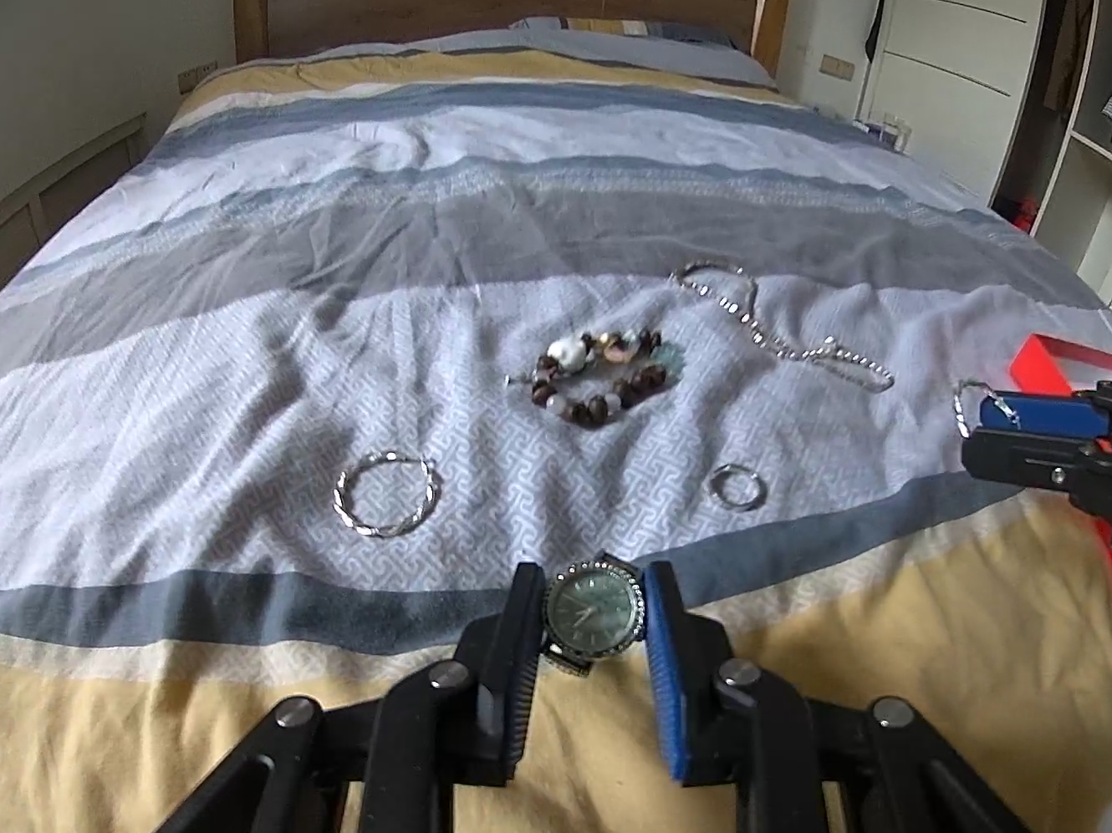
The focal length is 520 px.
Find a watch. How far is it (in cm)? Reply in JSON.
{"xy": [594, 608], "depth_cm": 11.2}
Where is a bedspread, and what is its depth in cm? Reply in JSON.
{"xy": [351, 231], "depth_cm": 32.4}
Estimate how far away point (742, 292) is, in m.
0.301
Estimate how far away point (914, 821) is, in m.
0.043
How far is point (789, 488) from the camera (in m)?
0.195
